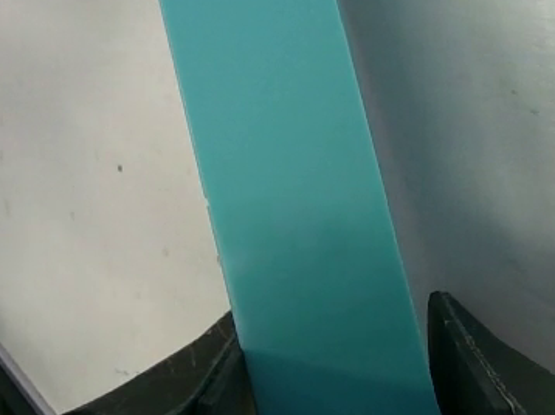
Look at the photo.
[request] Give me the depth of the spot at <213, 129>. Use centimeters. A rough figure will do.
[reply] 11 cm
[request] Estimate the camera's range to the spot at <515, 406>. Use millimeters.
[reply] 73 mm
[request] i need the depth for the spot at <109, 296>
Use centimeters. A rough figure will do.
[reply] 30 cm
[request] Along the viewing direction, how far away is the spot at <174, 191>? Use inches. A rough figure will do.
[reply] 9 in
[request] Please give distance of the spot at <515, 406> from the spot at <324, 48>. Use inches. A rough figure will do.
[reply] 3 in
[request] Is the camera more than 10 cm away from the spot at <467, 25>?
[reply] Yes
